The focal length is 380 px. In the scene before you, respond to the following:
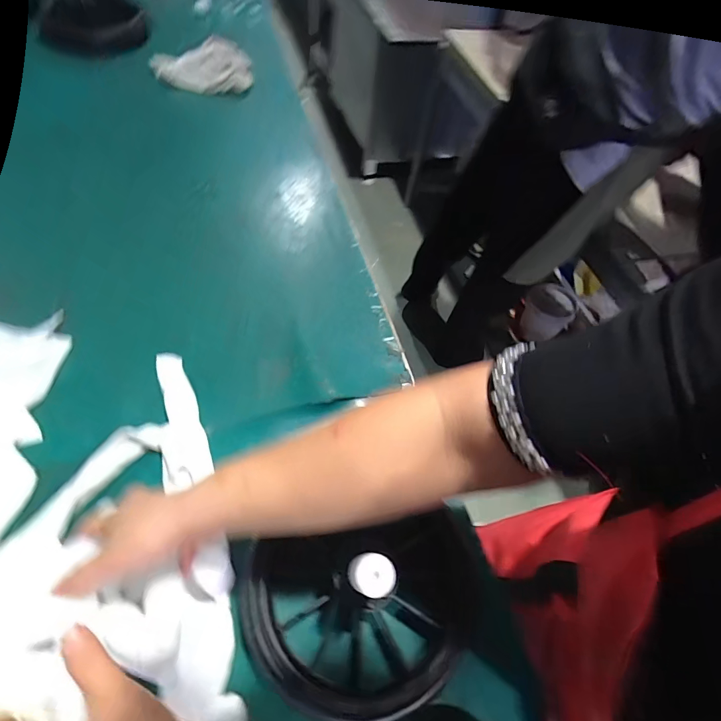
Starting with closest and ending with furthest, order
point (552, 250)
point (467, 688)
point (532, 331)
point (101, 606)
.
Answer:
point (101, 606) < point (467, 688) < point (552, 250) < point (532, 331)

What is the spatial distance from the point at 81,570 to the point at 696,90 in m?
0.87

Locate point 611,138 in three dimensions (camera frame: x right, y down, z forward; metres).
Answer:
(0.394, -0.347, 0.600)

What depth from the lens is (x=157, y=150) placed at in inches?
27.40

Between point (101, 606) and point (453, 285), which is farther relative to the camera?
point (453, 285)

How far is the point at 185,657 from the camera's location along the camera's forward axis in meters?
0.35

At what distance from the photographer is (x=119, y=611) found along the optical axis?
337 mm

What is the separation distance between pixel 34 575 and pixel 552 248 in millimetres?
921

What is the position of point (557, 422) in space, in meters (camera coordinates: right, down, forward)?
(0.113, 0.035, 0.219)

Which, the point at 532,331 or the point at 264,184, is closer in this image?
the point at 264,184

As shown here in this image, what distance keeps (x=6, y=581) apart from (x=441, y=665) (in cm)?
41.5

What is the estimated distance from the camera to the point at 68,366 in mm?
490

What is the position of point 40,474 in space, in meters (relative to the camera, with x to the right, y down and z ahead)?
(-0.355, 0.127, 0.426)

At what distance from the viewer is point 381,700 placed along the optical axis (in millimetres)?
336

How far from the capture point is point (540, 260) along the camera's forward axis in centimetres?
81.8

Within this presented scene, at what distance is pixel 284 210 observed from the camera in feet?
2.18

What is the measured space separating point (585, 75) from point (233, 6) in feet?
2.94

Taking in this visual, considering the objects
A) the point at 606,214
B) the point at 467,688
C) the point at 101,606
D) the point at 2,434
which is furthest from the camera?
the point at 606,214

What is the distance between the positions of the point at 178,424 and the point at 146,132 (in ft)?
1.98

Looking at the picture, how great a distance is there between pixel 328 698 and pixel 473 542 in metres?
0.21

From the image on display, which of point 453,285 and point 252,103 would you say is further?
point 453,285

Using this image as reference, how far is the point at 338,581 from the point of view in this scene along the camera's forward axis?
35.7cm

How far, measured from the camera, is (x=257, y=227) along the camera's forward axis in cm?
64.0
